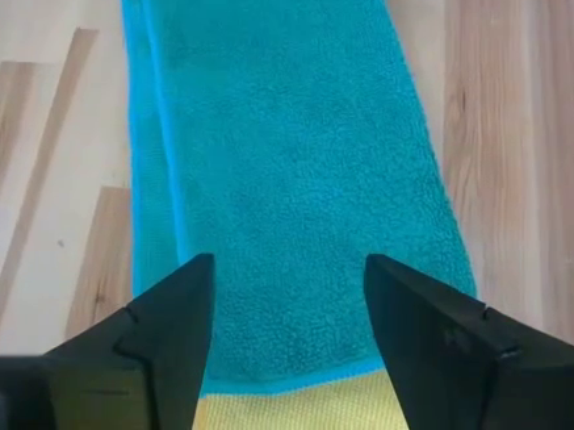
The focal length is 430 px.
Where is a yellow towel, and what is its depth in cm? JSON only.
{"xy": [351, 404], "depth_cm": 18.5}
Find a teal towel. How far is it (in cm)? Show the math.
Pixel: (288, 182)
Edges: (133, 177), (436, 165)
Apparent span = √((436 − 133)² + (177 − 165)²) = 303 px
Physical span ≈ 15.6 cm
Depth = focal length × physical span / apparent span = 430 × 15.6 / 303 = 22.1 cm
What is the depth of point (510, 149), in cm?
21.3
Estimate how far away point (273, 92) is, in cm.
23.1
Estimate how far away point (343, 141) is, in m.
0.219
